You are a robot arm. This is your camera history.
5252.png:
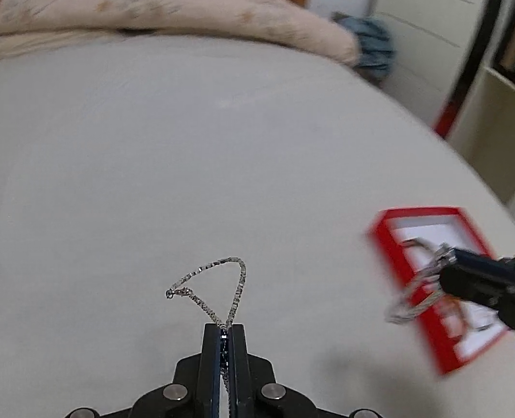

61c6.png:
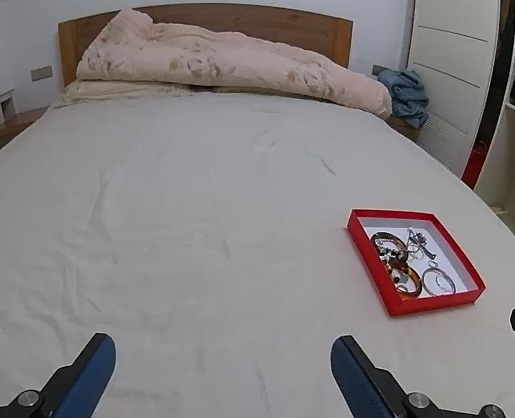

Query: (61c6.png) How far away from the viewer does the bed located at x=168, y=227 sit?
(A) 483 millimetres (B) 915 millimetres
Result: (A)
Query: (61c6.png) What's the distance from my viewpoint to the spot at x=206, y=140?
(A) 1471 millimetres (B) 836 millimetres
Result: (B)
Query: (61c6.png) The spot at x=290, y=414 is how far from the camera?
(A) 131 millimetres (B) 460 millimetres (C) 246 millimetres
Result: (C)
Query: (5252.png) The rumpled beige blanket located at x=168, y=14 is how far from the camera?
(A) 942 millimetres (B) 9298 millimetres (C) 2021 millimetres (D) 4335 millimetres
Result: (A)
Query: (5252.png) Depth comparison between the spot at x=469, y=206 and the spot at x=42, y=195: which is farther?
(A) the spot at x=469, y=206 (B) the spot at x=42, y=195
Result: (A)
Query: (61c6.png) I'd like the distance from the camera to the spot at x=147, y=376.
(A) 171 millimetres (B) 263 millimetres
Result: (B)
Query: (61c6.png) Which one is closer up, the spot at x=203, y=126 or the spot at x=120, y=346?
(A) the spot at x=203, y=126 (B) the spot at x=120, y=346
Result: (B)
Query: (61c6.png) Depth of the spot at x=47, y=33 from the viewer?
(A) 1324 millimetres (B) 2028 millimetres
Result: (A)
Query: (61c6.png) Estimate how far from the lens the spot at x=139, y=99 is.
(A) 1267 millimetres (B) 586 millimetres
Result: (A)
